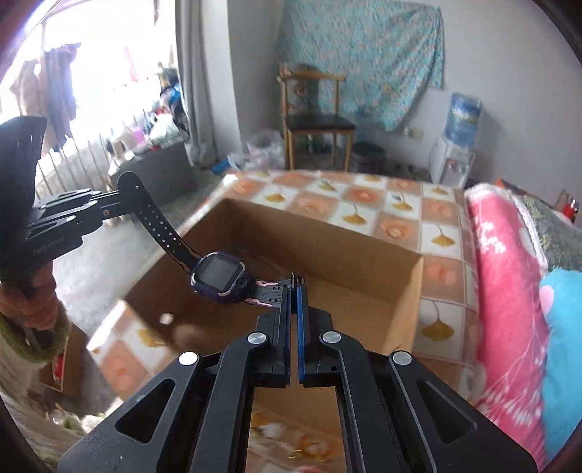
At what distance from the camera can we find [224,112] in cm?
134.2

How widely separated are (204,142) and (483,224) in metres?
1.687

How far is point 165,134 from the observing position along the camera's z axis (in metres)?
1.135

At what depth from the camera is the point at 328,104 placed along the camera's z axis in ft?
5.030

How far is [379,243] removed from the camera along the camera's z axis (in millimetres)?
231

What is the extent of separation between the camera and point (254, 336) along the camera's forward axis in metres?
0.081

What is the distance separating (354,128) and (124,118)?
1955 mm

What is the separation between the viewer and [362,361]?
66mm

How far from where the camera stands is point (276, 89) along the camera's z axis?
152.7cm

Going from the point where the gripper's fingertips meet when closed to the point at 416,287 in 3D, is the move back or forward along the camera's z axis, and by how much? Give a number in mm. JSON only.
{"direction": "forward", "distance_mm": 63}

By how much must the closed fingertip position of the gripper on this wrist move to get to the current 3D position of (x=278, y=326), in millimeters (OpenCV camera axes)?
(-10, 3, -35)

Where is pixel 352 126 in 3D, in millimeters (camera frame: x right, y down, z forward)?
(287, -592, 1056)

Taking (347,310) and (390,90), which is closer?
(347,310)

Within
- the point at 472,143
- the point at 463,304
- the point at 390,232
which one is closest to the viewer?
the point at 463,304

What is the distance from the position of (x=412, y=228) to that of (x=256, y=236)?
28.3 centimetres

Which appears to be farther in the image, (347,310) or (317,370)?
(347,310)

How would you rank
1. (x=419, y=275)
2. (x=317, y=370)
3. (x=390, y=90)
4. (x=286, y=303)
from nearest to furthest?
(x=317, y=370)
(x=286, y=303)
(x=419, y=275)
(x=390, y=90)

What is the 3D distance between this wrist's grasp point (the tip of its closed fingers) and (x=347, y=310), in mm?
168

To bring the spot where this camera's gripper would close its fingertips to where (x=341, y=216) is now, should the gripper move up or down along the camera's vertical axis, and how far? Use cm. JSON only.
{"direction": "up", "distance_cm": 7.6}

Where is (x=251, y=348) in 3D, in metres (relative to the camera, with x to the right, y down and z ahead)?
(-0.017, 0.040, 0.073)

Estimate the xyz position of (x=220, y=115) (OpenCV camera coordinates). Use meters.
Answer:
(-0.557, -0.881, 1.362)

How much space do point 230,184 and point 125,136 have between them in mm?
1254

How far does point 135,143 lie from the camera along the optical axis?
106.6cm

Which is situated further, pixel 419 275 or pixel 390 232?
pixel 390 232

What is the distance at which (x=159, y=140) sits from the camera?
113.4 centimetres

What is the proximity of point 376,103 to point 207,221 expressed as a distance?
1.671 m

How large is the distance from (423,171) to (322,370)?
1.868 m
